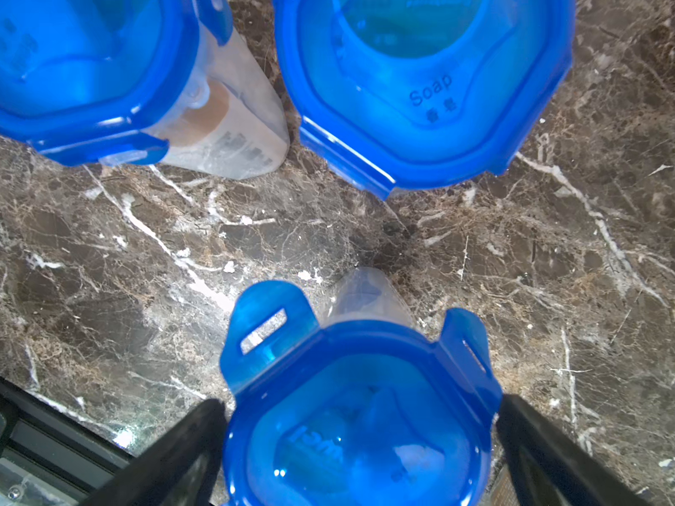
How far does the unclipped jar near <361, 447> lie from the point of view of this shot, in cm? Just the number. 8.5
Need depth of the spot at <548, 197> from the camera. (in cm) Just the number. 21.4
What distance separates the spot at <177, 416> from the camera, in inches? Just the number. 10.5
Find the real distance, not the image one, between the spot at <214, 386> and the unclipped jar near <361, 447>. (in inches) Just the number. 8.5
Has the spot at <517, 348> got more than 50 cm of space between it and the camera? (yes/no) No
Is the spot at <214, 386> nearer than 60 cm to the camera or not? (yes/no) Yes
